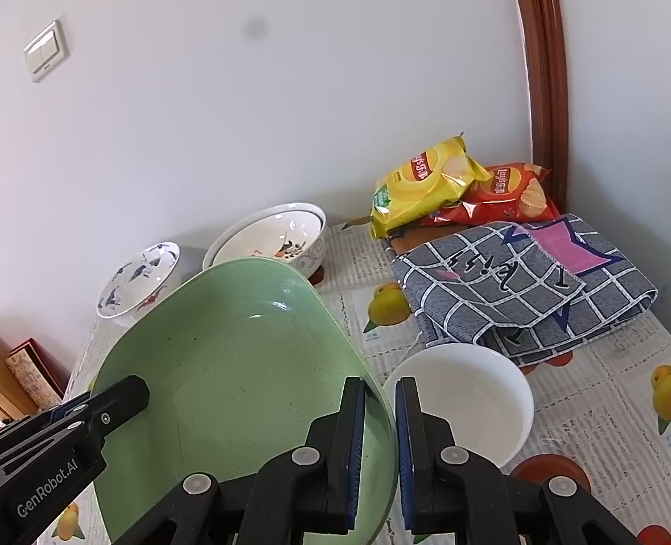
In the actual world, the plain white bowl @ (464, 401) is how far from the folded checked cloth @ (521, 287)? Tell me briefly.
approx 14.9 cm
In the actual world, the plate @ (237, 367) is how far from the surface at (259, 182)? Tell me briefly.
approx 47.8 cm
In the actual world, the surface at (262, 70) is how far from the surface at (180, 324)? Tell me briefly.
approx 46.5 cm
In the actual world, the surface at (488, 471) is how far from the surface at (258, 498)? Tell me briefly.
approx 5.0 cm
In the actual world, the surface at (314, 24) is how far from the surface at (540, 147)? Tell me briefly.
approx 45.9 cm
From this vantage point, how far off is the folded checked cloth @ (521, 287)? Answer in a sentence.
It's 34.5 cm away.
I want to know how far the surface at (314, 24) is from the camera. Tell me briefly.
Depth: 44.3 cm.
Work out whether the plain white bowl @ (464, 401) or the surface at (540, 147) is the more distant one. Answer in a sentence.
The surface at (540, 147) lies farther out.
